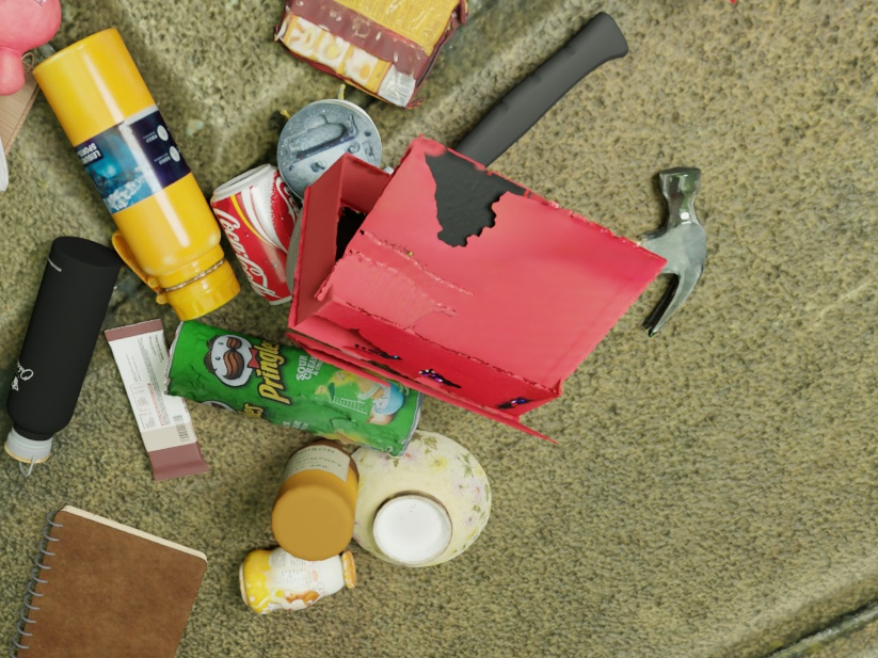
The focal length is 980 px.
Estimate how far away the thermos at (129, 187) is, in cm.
81.2
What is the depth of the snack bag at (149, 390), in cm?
91.6
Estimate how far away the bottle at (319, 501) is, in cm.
84.8
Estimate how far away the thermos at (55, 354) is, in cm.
88.8
